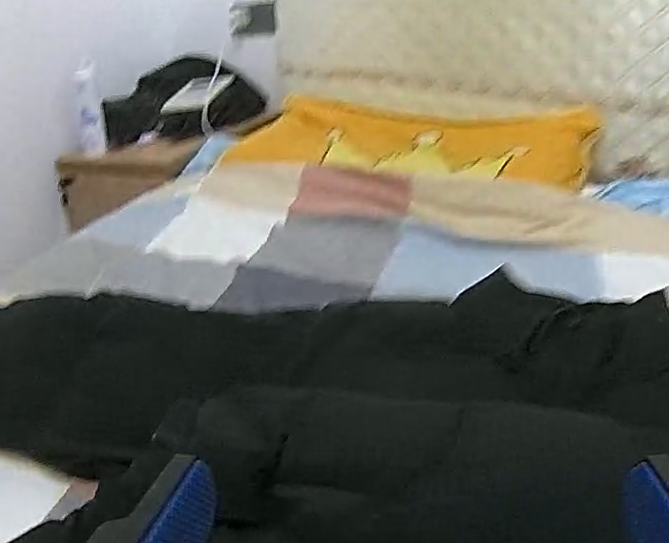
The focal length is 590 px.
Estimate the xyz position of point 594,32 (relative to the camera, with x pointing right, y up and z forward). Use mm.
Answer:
(445, 432, 909)

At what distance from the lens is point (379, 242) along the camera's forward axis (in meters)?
0.761

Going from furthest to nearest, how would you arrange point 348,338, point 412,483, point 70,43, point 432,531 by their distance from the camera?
point 70,43 > point 348,338 > point 412,483 > point 432,531

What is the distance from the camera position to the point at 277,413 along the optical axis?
0.342m

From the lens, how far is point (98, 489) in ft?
1.266

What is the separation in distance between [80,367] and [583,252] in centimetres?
59.1

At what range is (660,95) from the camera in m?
0.887

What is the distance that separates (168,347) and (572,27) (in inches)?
34.21

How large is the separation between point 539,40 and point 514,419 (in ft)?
2.846

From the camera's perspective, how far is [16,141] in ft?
3.861

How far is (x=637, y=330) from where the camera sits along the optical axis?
444 millimetres

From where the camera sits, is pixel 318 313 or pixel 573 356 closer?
pixel 573 356

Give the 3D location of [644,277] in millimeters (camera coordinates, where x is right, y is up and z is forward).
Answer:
(367, -4, 631)

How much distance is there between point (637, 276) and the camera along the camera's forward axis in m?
0.637

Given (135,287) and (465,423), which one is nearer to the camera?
(465,423)

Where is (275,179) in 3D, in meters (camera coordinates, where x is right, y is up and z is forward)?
(-0.094, 0.143, 0.914)

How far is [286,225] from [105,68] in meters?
0.880

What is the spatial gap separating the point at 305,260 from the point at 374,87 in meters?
0.554

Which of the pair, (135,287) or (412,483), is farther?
(135,287)

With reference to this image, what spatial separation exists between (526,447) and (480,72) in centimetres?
90.3

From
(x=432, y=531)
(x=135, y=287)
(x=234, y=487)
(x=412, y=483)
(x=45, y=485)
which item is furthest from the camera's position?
(x=135, y=287)

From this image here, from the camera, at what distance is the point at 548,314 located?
49.1 centimetres

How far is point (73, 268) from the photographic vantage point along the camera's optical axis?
77.2cm
